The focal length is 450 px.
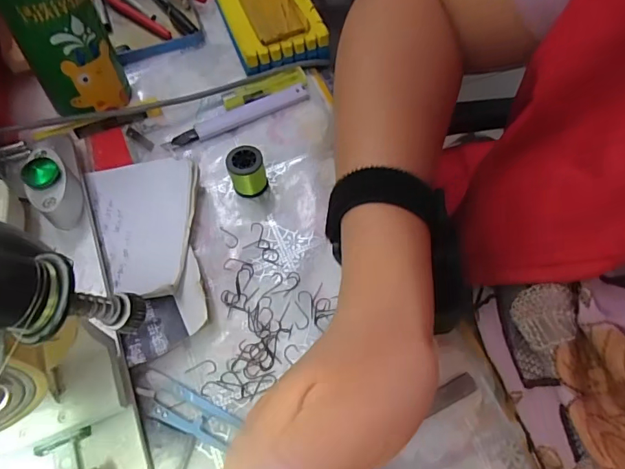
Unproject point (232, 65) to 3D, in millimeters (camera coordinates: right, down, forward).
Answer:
(-75, -157, 429)

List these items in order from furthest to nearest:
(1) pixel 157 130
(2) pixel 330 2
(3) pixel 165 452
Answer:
(2) pixel 330 2 > (1) pixel 157 130 > (3) pixel 165 452

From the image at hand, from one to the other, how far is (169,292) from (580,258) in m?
0.24

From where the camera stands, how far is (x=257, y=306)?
1.009ft

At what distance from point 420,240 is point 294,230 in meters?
0.15

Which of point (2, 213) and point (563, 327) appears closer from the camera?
point (563, 327)

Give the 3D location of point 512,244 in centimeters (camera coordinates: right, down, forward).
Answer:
(11.5, 0.6, 25.9)

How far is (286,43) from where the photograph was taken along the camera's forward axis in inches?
16.18

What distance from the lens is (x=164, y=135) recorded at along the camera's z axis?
39.1 centimetres

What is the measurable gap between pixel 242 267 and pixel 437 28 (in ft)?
0.66

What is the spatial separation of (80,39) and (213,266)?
7.84 inches

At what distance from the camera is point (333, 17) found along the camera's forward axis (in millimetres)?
1241

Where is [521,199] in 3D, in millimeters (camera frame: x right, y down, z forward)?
(122, -20, 263)

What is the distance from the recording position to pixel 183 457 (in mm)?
252

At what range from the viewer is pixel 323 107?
1.302 feet

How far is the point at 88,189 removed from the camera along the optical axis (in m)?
0.35

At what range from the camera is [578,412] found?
19.8 cm

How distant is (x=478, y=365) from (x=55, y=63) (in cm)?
37.5

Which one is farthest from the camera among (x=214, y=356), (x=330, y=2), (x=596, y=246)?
(x=330, y=2)

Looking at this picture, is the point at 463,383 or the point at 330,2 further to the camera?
the point at 330,2

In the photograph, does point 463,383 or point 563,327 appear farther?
point 463,383

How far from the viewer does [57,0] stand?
32.1cm

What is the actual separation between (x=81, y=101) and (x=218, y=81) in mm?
115
